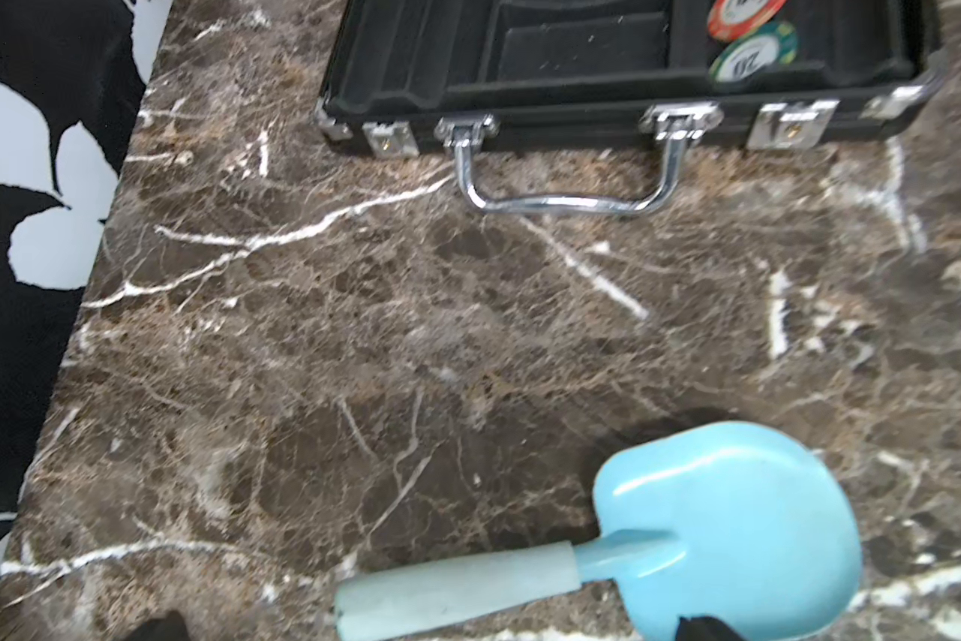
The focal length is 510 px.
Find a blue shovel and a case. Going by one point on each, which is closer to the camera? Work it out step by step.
Blue shovel: at (728, 540), depth: about 19.3 cm
Case: at (494, 55), depth: about 29.6 cm
Compare the depths: 19.3 < 29.6
Closer: blue shovel
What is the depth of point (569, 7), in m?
0.295
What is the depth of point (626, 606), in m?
0.195
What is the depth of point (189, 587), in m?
0.259
